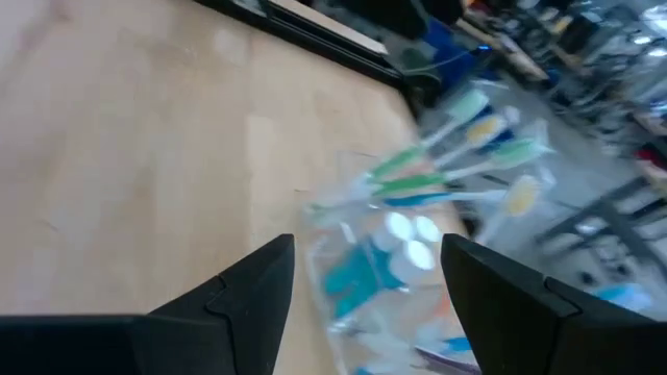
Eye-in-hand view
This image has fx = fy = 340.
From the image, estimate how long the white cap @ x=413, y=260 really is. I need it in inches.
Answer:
Around 1.2 inches long.
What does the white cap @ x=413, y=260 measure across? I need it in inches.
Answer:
About 0.8 inches.
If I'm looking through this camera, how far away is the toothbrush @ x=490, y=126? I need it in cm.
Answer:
It's 25.5 centimeters away.
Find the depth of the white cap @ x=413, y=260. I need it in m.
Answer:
0.222 meters, roughly.
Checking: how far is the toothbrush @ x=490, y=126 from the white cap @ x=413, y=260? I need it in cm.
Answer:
It's about 12.1 centimeters.
